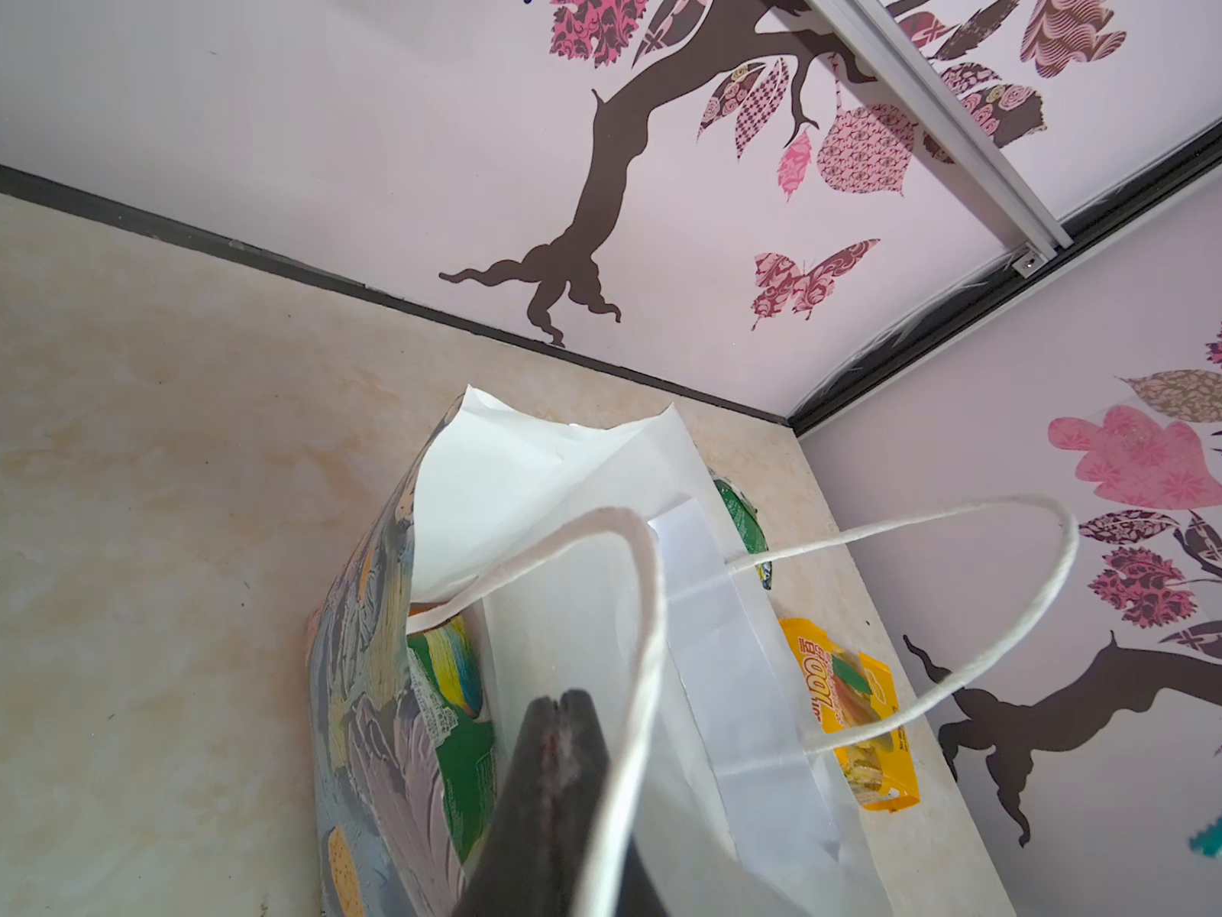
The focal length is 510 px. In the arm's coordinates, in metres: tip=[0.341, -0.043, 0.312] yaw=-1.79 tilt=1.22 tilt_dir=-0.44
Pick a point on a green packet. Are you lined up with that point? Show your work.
Green packet: pixel (441, 654)
Spot straight below the gripper: (285, 846)
Gap right in the image ≈ 0.059 m
Gap up in the image ≈ 0.093 m
Image right, in the arm's axes = (cos(yaw), sin(yaw)) = (cos(-1.79), sin(-1.79)) = (-0.217, -0.976)
Image up, in the arm's axes = (-sin(yaw), cos(yaw)) = (0.976, -0.217)
Move = gap right × image right + gap up × image up = 0.059 × (-0.217, -0.976) + 0.093 × (0.976, -0.217) = (0.078, -0.078) m
Target = tip + move = (0.341, -0.043) + (0.078, -0.078) = (0.419, -0.121) m
Distance to move = √(0.078² + (-0.078)²) = 0.110 m
Lined up (within 0.02 m)? 0.110 ≥ 0.02, so no
